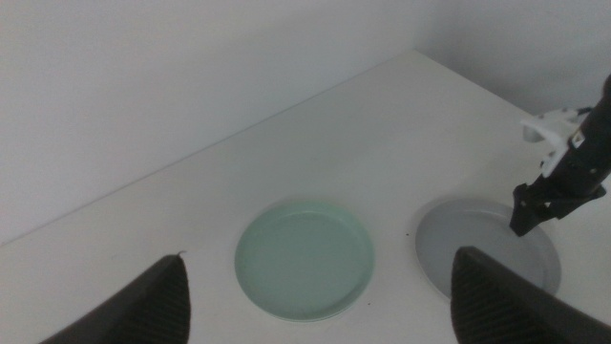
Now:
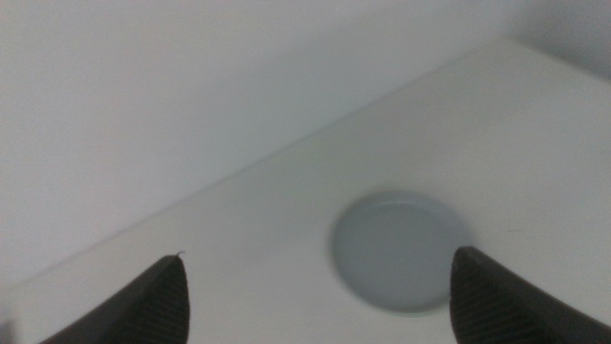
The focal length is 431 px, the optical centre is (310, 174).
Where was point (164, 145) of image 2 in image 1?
[56, 150]
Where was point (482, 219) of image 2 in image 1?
[381, 225]
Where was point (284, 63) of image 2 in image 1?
[191, 68]
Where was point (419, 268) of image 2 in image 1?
[322, 274]
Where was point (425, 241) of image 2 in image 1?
[329, 247]
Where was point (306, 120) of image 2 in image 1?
[216, 126]
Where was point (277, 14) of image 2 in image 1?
[183, 18]
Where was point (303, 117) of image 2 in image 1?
[212, 122]
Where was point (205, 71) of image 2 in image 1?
[103, 73]
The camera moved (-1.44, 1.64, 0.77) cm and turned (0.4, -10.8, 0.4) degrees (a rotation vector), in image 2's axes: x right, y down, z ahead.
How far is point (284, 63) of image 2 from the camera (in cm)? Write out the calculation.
Match in image 1: (191, 68)
Lens distortion: small
With the camera's turn undone = (191, 68) rotated by (-0.4, 10.8, -0.4) degrees = (274, 75)
Shift in y = 75 - 63 = 12 px
Pixels from centre = 75 - 174 = -99 px
Depth = (focal length · move down - pixels from centre · move ahead) / shift = (431 · 1.64 - (-99) · 0.77) / 12 = (706.84 - (-76.23)) / 12 = 783.07 / 12 = 65.3 cm
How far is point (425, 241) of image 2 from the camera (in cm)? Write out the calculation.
Match in image 1: (329, 247)
Lens distortion: small
With the camera's turn undone = (329, 247) rotated by (-0.4, 10.8, -0.4) degrees = (413, 252)
Shift in x = 413 - 425 = -12 px
Pixels from centre = 413 - 310 = 103 px
Depth = (focal length · move right - pixels from centre · move ahead) / shift = (431 · (-1.44) - 103 · 0.77) / (-12) = (-620.64 - 79.31) / (-12) = -699.95 / (-12) = 58.3 cm
